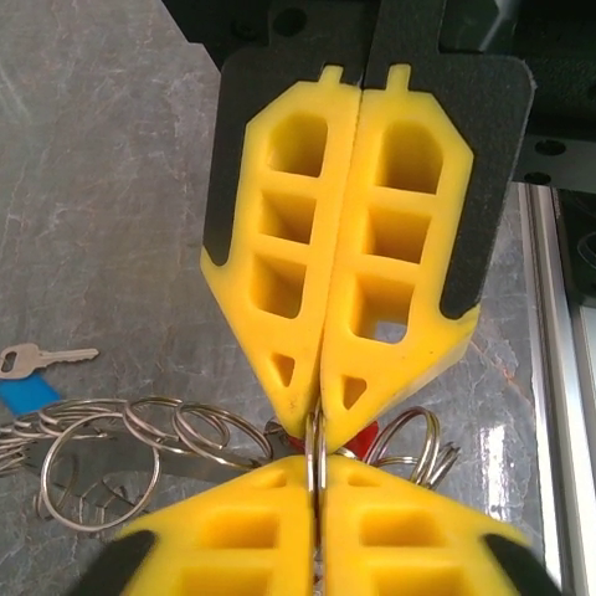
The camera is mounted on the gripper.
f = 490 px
Operator: Of the two sideways gaps around the blue tag at (24, 396), is the gap to the left border the larger one?
[1] yes [2] no
Robot: 2
Operator: Moving the key at (18, 360) the least distance sideways to touch a side border, which border, left or right, would it touch?
[1] left [2] right
Robot: 1
Operator: If only the gripper can be moved, which way, right or left, should it go in the camera image to line up with the key at (18, 360)?
[1] right [2] left
Robot: 2
